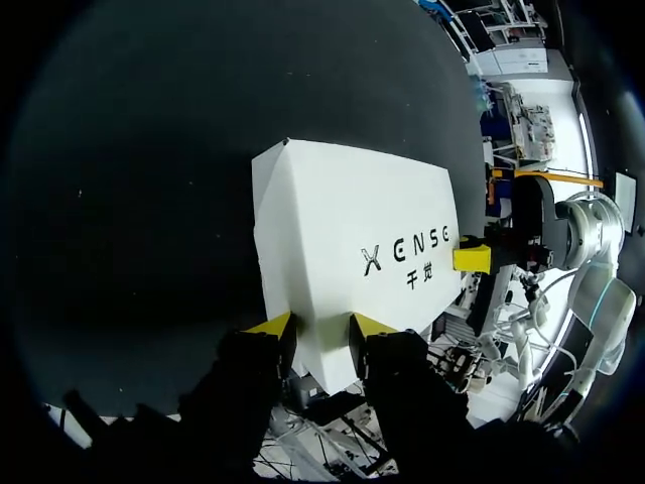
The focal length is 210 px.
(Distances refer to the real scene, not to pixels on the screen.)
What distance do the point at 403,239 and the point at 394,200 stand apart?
0.090ft

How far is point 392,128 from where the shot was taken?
0.644ft

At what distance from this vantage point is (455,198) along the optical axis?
1.018 feet

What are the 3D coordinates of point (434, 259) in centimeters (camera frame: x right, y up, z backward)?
(9.5, -2.0, -16.5)

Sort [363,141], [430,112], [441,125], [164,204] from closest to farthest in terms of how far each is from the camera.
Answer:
1. [164,204]
2. [363,141]
3. [430,112]
4. [441,125]

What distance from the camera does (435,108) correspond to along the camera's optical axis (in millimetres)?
255

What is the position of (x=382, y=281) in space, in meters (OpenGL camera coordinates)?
(0.036, -0.028, -0.126)

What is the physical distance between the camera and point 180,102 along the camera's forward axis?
89 mm

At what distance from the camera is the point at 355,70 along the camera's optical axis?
15.9cm

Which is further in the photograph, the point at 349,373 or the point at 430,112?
the point at 430,112

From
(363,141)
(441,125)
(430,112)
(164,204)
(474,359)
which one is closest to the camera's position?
(164,204)

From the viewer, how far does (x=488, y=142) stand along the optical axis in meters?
2.610

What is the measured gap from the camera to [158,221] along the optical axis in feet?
0.312

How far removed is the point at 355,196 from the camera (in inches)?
4.50

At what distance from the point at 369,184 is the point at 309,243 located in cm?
5.2

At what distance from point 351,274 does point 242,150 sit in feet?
0.326

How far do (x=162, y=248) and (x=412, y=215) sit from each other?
0.167m

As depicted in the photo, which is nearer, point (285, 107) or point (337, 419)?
point (285, 107)

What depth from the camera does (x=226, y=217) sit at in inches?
4.72

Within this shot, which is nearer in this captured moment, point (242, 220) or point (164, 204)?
point (164, 204)

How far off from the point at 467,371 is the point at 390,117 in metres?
2.115

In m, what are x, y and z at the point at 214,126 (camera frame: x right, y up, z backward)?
(-0.067, 0.068, -0.105)

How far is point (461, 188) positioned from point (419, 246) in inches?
10.70
